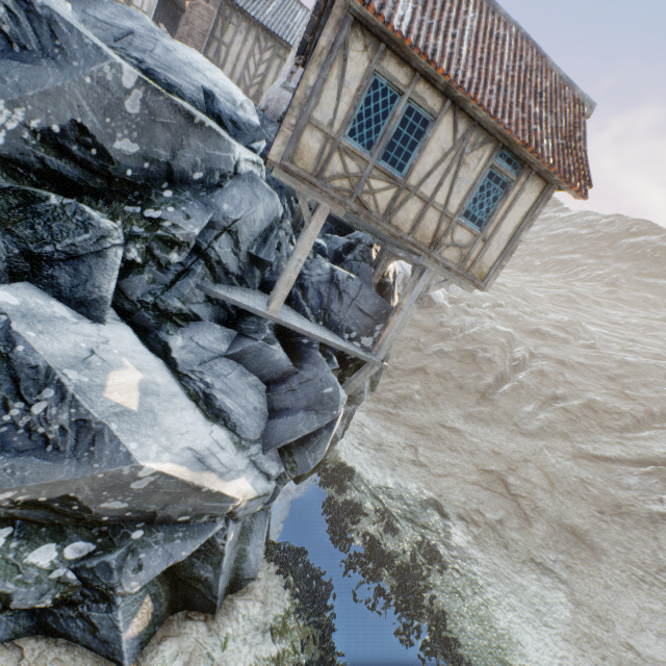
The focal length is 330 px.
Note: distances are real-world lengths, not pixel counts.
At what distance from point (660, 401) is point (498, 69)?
33.7 meters

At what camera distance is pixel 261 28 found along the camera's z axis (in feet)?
49.7

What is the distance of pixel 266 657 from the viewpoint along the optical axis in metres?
7.29

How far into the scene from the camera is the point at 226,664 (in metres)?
6.63

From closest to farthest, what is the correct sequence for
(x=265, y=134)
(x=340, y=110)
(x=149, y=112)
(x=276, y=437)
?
(x=149, y=112), (x=340, y=110), (x=276, y=437), (x=265, y=134)

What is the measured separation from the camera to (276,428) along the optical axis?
8289 mm

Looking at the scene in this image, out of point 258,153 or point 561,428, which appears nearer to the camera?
point 258,153

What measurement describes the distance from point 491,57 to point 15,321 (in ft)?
33.9

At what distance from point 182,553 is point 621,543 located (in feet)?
67.3

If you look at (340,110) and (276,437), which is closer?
(340,110)

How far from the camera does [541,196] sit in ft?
27.0

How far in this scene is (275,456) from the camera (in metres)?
8.44

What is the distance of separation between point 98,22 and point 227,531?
428 inches

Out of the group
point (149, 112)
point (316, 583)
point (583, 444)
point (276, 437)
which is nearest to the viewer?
point (149, 112)

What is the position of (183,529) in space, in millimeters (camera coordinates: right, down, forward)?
(-2918, 3834, 6508)

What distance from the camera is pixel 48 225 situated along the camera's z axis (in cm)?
490

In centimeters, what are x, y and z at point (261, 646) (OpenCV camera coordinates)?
(-159, 700, 743)

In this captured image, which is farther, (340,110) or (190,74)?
(190,74)

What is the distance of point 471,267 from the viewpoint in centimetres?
857

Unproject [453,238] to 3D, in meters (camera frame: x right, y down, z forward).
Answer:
(2.96, -2.32, 8.20)

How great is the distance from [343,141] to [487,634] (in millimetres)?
15313

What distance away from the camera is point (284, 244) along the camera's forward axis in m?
9.96

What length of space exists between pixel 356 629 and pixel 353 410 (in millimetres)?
7679
